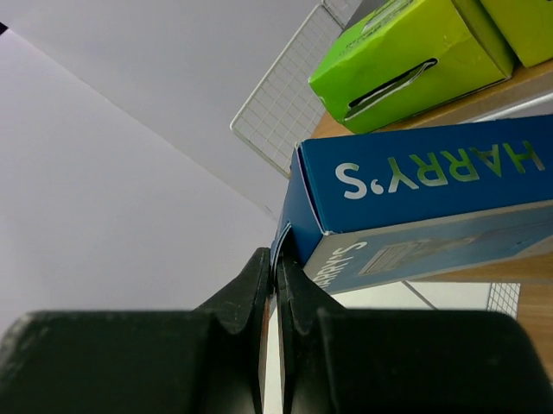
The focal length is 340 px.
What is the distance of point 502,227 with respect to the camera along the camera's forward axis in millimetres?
114

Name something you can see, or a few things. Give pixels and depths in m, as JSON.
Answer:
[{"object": "blue razor box", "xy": [415, 199], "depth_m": 0.098}, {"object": "green box", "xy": [405, 55], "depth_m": 0.162}]

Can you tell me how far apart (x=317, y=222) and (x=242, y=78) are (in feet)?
1.832

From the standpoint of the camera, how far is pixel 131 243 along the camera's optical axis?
84.7 cm

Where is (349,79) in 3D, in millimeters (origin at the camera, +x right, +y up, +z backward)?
(42, 71, -191)

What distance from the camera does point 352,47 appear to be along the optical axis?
18.2 cm

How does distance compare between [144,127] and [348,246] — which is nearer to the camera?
[348,246]

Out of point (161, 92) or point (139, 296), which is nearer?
point (161, 92)

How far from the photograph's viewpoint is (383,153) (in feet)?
0.342

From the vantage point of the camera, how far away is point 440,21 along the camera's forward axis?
145 millimetres

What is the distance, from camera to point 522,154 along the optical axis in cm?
10.8

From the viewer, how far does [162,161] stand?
91.4 cm

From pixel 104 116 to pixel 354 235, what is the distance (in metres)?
0.913

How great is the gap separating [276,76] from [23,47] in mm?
794

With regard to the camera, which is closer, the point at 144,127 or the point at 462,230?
the point at 462,230

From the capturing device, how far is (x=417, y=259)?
0.420 ft

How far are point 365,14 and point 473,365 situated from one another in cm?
24.2

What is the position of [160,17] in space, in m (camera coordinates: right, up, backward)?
(-0.190, 0.313, -0.559)
